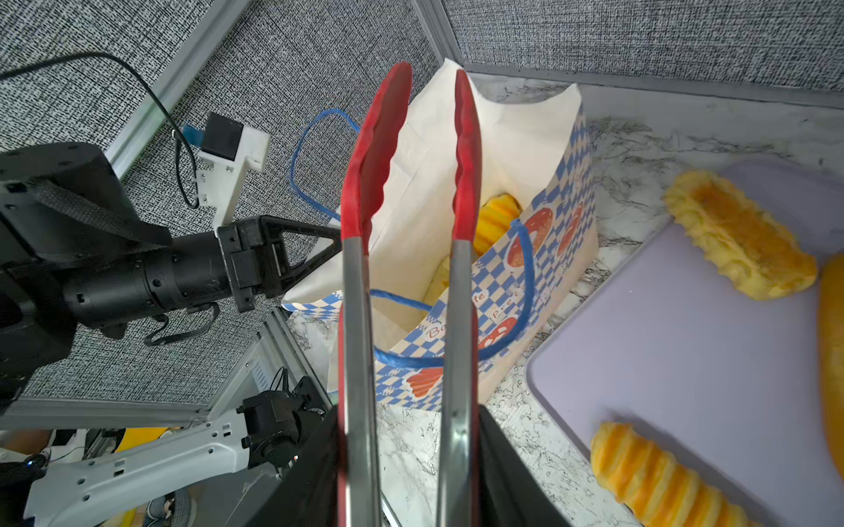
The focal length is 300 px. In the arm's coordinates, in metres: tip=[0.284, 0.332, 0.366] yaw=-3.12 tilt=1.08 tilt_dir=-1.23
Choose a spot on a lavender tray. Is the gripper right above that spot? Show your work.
Lavender tray: pixel (685, 342)
Spot straight below the gripper: (406, 421)
Error right in the picture ≈ 0.158 m
Error up in the picture ≈ 0.080 m
Picture right, in the arm's axes = (cos(yaw), sin(yaw)) = (cos(-3.12), sin(-3.12)) = (-1.000, -0.022)
Picture up, in the arm's axes = (-sin(yaw), cos(yaw)) = (0.022, -1.000)
Move = error right · picture right + error up · picture up = 0.158 · (-1.000, -0.022) + 0.080 · (0.022, -1.000) = (-0.156, -0.083) m
Goal = tip + move = (0.284, 0.332) + (-0.156, -0.083) = (0.128, 0.249) m
Distance to move = √((-0.156)² + (-0.083)²) = 0.177 m
Lined up (within 0.02 m)? 0.177 ≥ 0.02, so no
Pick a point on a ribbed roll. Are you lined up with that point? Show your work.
Ribbed roll: pixel (661, 478)
Spot straight below the gripper: (406, 421)
Error right in the picture ≈ 0.090 m
Error up in the picture ≈ -0.035 m
Picture right, in the arm's axes = (cos(yaw), sin(yaw)) = (cos(-3.12), sin(-3.12)) = (-1.000, -0.022)
Picture up, in the arm's axes = (-sin(yaw), cos(yaw)) = (0.022, -1.000)
Move = error right · picture right + error up · picture up = 0.090 · (-1.000, -0.022) + (-0.035) · (0.022, -1.000) = (-0.091, 0.033) m
Goal = tip + move = (0.284, 0.332) + (-0.091, 0.033) = (0.193, 0.365) m
Distance to move = √((-0.091)² + 0.033²) = 0.097 m
Lined up (within 0.02 m)? 0.097 ≥ 0.02, so no
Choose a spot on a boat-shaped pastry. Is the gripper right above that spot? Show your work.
Boat-shaped pastry: pixel (739, 233)
Spot straight below the gripper: (406, 421)
Error right in the picture ≈ 0.226 m
Error up in the picture ≈ 0.163 m
Picture right, in the arm's axes = (cos(yaw), sin(yaw)) = (cos(-3.12), sin(-3.12)) = (-1.000, -0.022)
Picture up, in the arm's axes = (-sin(yaw), cos(yaw)) = (0.022, -1.000)
Move = error right · picture right + error up · picture up = 0.226 · (-1.000, -0.022) + 0.163 · (0.022, -1.000) = (-0.222, -0.168) m
Goal = tip + move = (0.284, 0.332) + (-0.222, -0.168) = (0.062, 0.164) m
Distance to move = √((-0.222)² + (-0.168)²) = 0.278 m
Lined up (within 0.02 m)? 0.278 ≥ 0.02, so no
